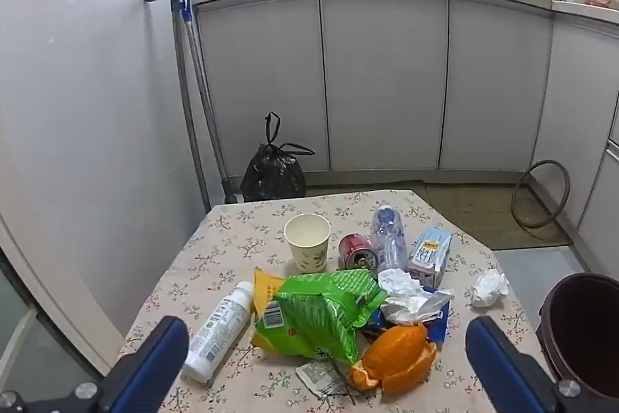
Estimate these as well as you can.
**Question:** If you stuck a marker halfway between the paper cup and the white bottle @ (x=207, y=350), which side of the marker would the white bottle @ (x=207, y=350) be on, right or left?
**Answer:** left

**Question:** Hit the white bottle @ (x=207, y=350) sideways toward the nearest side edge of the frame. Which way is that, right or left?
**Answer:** left

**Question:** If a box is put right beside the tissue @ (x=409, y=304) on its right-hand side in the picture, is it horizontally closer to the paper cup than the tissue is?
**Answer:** no

